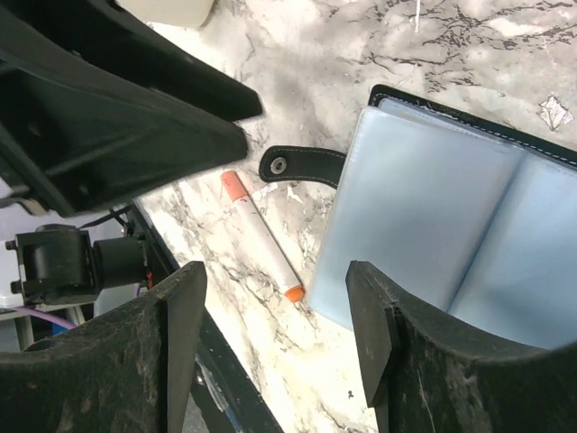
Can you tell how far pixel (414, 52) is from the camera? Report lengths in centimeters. 17.8 centimeters.
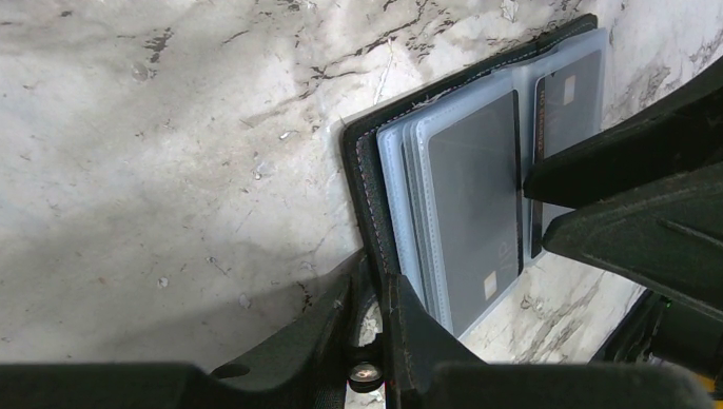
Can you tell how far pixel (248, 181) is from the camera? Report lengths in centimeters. 12.1 centimeters.
